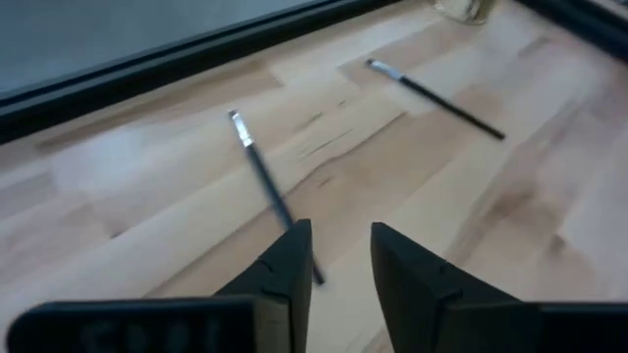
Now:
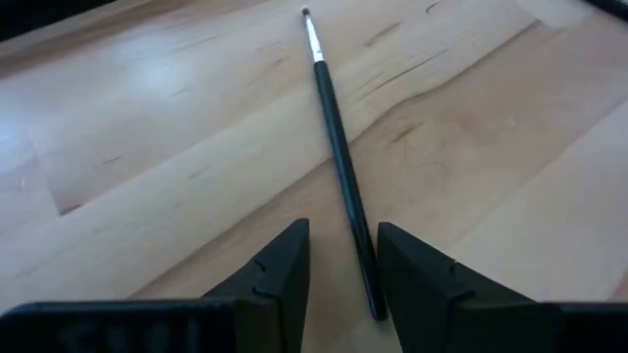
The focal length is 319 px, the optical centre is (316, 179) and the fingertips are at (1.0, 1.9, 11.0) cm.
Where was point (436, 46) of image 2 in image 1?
[344, 128]
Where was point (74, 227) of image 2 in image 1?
[120, 246]
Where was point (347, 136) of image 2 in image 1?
[287, 187]
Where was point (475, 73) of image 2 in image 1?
[367, 143]
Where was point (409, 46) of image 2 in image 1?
[328, 128]
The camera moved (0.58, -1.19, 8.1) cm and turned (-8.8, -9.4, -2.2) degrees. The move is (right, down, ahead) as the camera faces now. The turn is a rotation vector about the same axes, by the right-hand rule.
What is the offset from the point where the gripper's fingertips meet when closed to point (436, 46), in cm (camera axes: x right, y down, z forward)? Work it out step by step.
In image 1: (344, 128)
Lens distortion: small
With the camera's turn undone = (344, 128) rotated by (8.8, 9.4, 2.2) degrees = (403, 76)
Disparity in x = 403 − 436 = -33 px
Pixels from centre = 403 − 316 = 87 px
Depth = (focal length × move right − pixels from centre × move ahead) ÷ disparity = (319 × 0.58 − 87 × 8.1) ÷ (-33) = (185.02 − 704.7) ÷ (-33) = -519.68 ÷ (-33) = 15.7 cm
Right of the camera = (x − centre x) × depth ÷ focal length = (436 − 316) × 15.7 ÷ 319 = 5.9 cm
Down from the camera = (y − centre y) × depth ÷ focal length = (46 − 179) × 15.7 ÷ 319 = -6.5 cm
From the fingertips = (right, down, depth) − fingertips = (5.9, -6.5, 15.7) − (1.0, 1.9, 11.0) = (4.9, -8.4, 4.7) cm
Between the fingers? no
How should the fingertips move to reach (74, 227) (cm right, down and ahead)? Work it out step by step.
In image 1: (120, 246)
Lens distortion: small
With the camera's turn undone = (120, 246) rotated by (8.8, 9.4, 2.2) degrees = (187, 187)
Disparity in x = 187 − 74 = 113 px
Pixels from centre = 187 − 316 = -129 px
Depth = (focal length × move right − pixels from centre × move ahead) ÷ disparity = (319 × 0.58 − (-129) × 8.1) ÷ 113 = (185.02 − (-1044.9)) ÷ 113 = 1229.92 ÷ 113 = 10.9 cm
Right of the camera = (x − centre x) × depth ÷ focal length = (74 − 316) × 10.9 ÷ 319 = -8.3 cm
Down from the camera = (y − centre y) × depth ÷ focal length = (227 − 179) × 10.9 ÷ 319 = 1.6 cm
From the fingertips = (right, down, depth) − fingertips = (-8.3, 1.6, 10.9) − (1.0, 1.9, 11.0) = (-9.3, -0.3, -0.1) cm
Between the fingers? no
